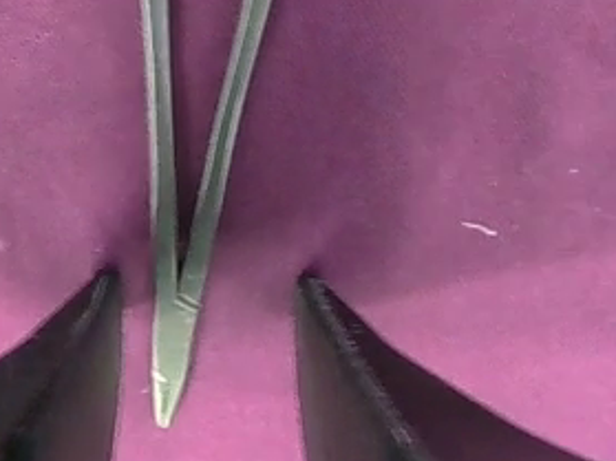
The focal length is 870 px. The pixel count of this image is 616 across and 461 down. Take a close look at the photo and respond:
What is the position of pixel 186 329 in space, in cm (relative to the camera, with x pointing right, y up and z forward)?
(-2.1, -1.7, 15.1)

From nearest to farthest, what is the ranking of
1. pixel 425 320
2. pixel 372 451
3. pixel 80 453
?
1. pixel 372 451
2. pixel 80 453
3. pixel 425 320

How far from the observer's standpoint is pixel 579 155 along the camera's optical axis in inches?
4.98

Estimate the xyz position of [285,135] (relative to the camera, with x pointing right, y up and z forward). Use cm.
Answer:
(-0.3, 1.3, 12.1)

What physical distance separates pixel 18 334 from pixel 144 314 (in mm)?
24

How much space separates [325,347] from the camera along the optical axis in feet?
0.372

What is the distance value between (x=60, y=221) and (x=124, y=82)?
0.097ft

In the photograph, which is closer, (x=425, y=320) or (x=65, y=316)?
(x=65, y=316)

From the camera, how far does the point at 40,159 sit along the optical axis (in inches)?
4.77

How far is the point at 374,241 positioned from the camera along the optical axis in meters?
0.138

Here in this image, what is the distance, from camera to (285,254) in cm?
13.9

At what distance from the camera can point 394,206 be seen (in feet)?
0.434

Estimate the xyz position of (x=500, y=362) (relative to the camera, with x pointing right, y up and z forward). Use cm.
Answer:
(3.5, -2.4, 16.4)

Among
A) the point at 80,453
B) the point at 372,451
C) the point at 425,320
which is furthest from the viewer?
the point at 425,320

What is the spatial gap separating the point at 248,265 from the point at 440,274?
0.031 metres

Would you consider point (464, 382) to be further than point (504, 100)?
Yes

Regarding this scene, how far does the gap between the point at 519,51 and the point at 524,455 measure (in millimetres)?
55

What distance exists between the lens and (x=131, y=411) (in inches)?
6.75

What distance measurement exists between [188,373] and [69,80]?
0.070m

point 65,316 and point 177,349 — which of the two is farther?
point 177,349

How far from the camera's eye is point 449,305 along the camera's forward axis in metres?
0.151

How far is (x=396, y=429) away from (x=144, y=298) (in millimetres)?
71

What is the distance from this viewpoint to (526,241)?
139 millimetres
